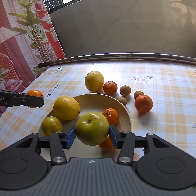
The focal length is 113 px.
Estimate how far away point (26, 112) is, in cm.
34.1
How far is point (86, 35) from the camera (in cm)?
137.7
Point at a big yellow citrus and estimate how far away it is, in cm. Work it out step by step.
Location: (94, 81)
Edge pixels: (84, 81), (104, 81)
Size in the image = 104 − 84 = 20 px
Physical size ≈ 5.3 cm
Distance = focal length × physical size / size in the image = 113 × 5.3 / 20 = 29.9 cm
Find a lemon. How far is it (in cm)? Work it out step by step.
Location: (67, 108)
Edge pixels: (64, 120), (68, 96)
Size in the image = √((68 − 64)² + (120 − 96)²) = 24 px
Physical size ≈ 5.2 cm
Distance = focal length × physical size / size in the image = 113 × 5.2 / 24 = 24.5 cm
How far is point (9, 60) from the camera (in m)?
0.639
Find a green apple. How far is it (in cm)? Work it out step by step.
Location: (91, 126)
Edge pixels: (75, 128), (109, 128)
Size in the image = 109 − 75 = 34 px
Physical size ≈ 3.9 cm
Distance = focal length × physical size / size in the image = 113 × 3.9 / 34 = 13.0 cm
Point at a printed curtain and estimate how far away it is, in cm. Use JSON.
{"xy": [2, 45], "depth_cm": 55.2}
